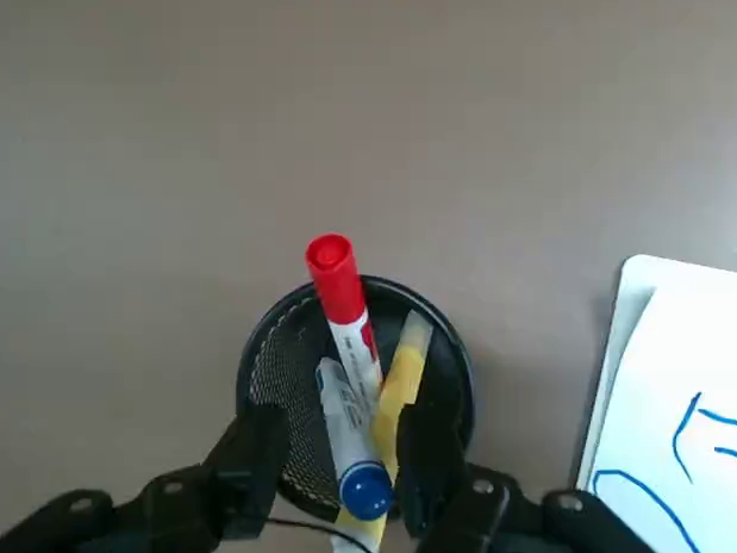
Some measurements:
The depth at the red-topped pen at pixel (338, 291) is 6 inches.
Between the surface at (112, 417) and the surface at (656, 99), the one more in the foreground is the surface at (656, 99).
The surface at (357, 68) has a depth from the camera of 11 inches.
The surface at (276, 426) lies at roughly 5 inches from the camera.
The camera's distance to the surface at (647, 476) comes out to 9 inches.
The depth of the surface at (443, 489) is 4 inches.
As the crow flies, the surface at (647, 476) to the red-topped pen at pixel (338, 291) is 8 inches.
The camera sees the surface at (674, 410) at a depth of 9 inches.
